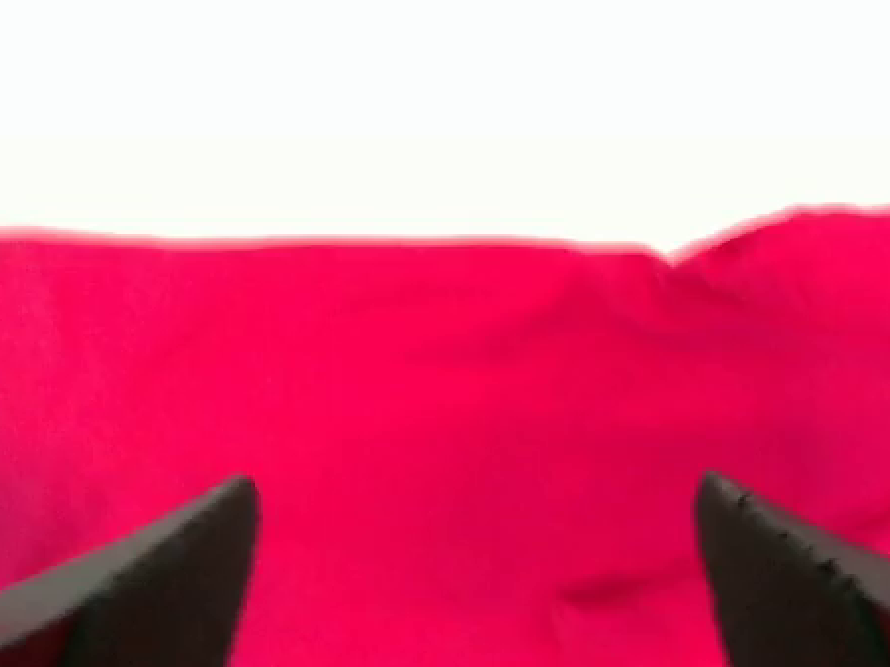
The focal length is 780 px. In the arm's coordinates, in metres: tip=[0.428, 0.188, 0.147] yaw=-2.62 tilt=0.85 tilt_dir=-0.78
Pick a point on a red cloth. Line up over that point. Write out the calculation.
Red cloth: pixel (430, 369)
Where the gripper would land: (588, 407)
Offset right in the image: about -0.058 m
Offset up in the image: about 0.013 m
Image right, in the arm's axes = (cos(yaw), sin(yaw)) = (cos(-2.62), sin(-2.62)) = (-0.867, -0.498)
Image up, in the arm's axes = (-sin(yaw), cos(yaw)) = (0.498, -0.867)
Move = offset right * image right + offset up * image up = -0.058 * (-0.867, -0.498) + 0.013 * (0.498, -0.867) = (0.057, 0.018) m
Goal = tip + move = (0.428, 0.188) + (0.057, 0.018) = (0.485, 0.206) m
Length of the move = sqrt(0.057^2 + 0.018^2) = 0.060 m
Lined up before the move (within 0.02 m)? 0.060 >= 0.02, so no
